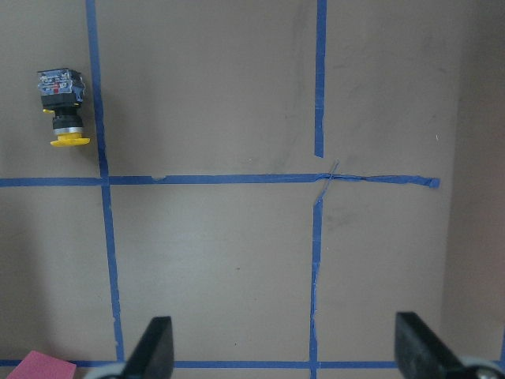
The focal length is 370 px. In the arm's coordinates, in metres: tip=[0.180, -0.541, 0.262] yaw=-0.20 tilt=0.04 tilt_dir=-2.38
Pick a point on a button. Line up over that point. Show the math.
Button: pixel (61, 107)
Where the gripper would land: (271, 210)
Offset right in the picture ≈ -0.213 m
Offset up in the picture ≈ 0.117 m
Picture right, in the arm's axes = (cos(yaw), sin(yaw)) = (cos(-0.20), sin(-0.20)) = (0.980, -0.199)
Picture up, in the arm's axes = (-sin(yaw), cos(yaw)) = (0.199, 0.980)
Move = offset right · picture right + offset up · picture up = -0.213 · (0.980, -0.199) + 0.117 · (0.199, 0.980) = (-0.185, 0.157) m
Target = tip + move = (0.180, -0.541) + (-0.185, 0.157) = (-0.005, -0.384) m
Length of the move = √((-0.185)² + 0.157²) = 0.243 m
Already lined up (within 0.02 m)? 0.243 ≥ 0.02, so no
